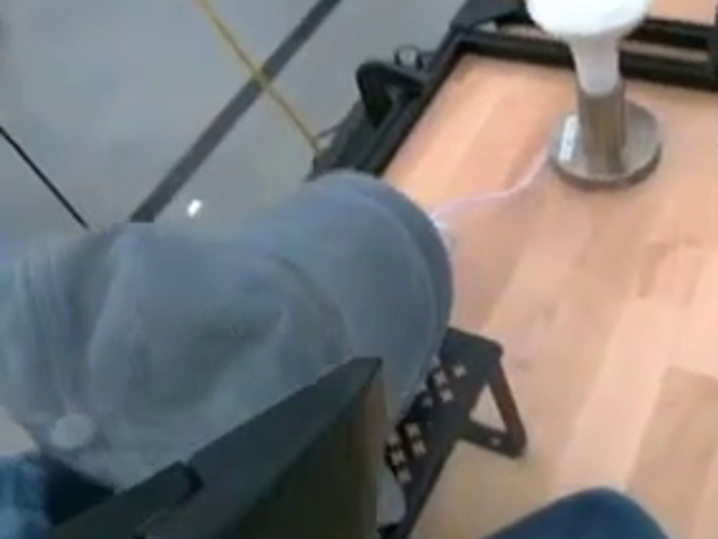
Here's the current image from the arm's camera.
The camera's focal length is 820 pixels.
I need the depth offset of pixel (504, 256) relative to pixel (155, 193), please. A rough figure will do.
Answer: -154 cm.
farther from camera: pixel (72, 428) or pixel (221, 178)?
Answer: Pixel (221, 178).
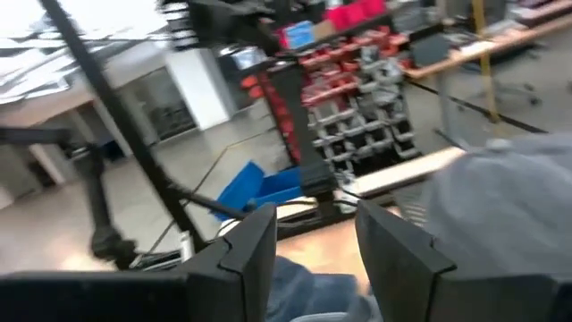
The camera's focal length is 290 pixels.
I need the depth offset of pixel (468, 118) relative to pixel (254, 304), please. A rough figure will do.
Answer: 272 cm.
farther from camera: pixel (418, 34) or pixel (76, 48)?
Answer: Pixel (418, 34).
